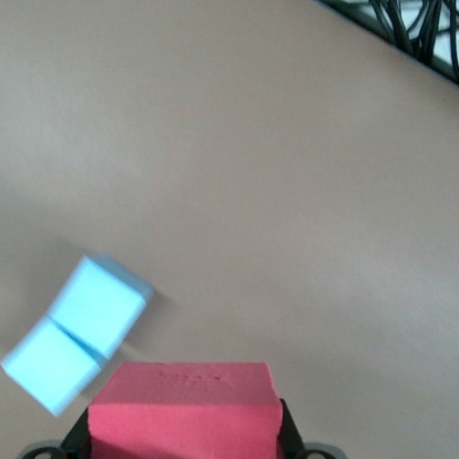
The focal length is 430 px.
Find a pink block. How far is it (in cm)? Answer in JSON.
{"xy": [185, 432], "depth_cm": 13.1}
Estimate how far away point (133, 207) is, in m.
0.41
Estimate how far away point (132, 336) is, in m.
0.43
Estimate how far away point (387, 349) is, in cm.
44.0
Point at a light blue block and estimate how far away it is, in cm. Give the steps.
Position in the image: (48, 363)
Edge pixels: (22, 340), (78, 393)
Apparent size = √((78 − 22)² + (393 − 340)²) = 77 px
Actual size ≈ 6.5 cm
Depth = focal length × actual size / apparent size = 430 × 6.5 / 77 = 36.3 cm
